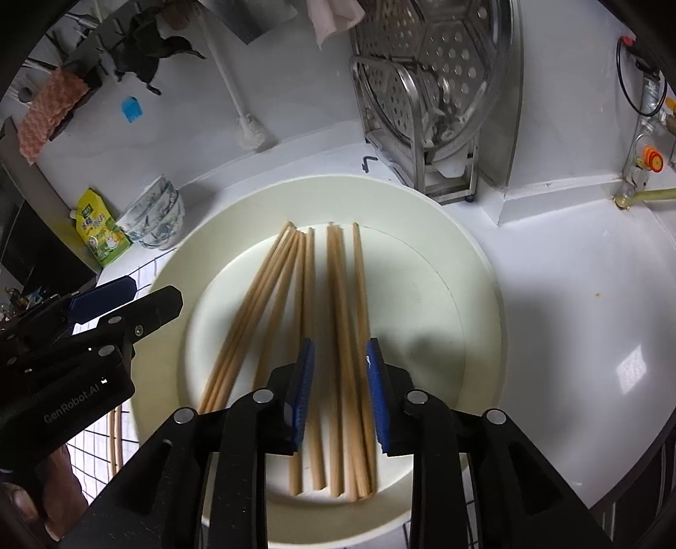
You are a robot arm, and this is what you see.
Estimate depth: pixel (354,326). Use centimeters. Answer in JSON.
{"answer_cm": 20.3}
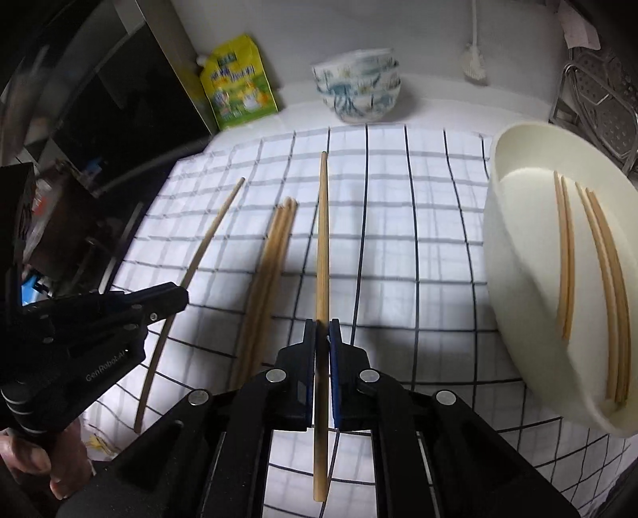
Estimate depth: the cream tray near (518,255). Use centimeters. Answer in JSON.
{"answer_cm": 9.2}
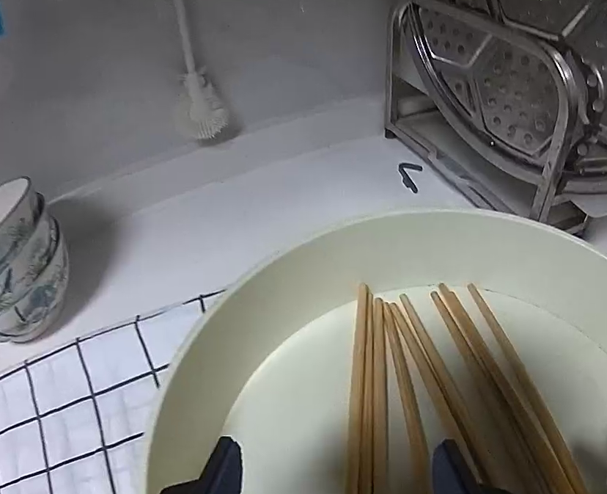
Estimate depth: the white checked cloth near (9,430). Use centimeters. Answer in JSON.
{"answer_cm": 25.3}
